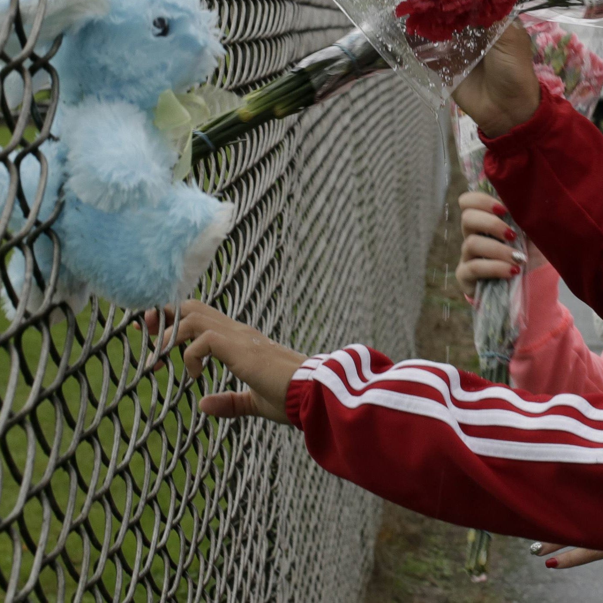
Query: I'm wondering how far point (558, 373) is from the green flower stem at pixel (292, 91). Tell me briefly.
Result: They're about 58.8 cm apart.
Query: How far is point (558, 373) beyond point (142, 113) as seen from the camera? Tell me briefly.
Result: My estimate is 65.5 cm.
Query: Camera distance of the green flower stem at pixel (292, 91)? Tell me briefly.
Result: About 133.5 cm from the camera.
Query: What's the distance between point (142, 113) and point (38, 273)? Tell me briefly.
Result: My estimate is 12.9 cm.
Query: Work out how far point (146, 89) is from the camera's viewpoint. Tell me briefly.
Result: Depth: 114.4 cm.
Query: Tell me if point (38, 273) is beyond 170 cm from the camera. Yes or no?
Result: No
